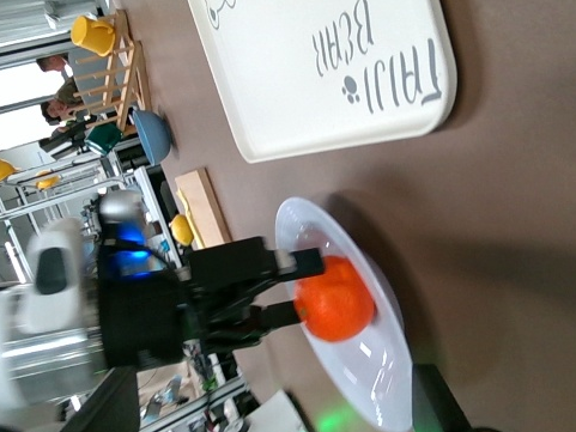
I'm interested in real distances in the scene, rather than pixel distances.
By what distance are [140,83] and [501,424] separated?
1.04 m

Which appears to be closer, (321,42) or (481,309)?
(481,309)

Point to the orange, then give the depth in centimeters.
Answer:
(334, 299), 37.2 centimeters

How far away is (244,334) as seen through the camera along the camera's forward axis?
38.3 centimetres

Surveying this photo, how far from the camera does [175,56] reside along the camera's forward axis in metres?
0.76

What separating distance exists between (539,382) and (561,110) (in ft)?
0.51

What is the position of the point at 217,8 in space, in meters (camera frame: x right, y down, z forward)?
(-0.075, -0.220, 0.487)

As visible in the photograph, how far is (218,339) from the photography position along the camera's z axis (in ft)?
1.22

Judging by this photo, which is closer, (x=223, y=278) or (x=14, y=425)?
(x=223, y=278)

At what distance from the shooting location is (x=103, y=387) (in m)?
0.14

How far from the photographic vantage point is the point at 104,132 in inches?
46.72

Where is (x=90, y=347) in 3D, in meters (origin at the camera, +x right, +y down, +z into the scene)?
(-0.145, 0.097, 0.348)

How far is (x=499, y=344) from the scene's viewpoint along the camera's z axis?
272mm

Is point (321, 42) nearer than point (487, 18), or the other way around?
point (487, 18)

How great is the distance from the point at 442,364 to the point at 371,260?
9.2cm

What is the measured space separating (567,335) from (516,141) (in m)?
0.10

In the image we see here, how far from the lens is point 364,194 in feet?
1.17

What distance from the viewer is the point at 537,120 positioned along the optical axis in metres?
0.19

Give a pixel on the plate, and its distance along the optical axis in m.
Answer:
[382,375], 0.408 m
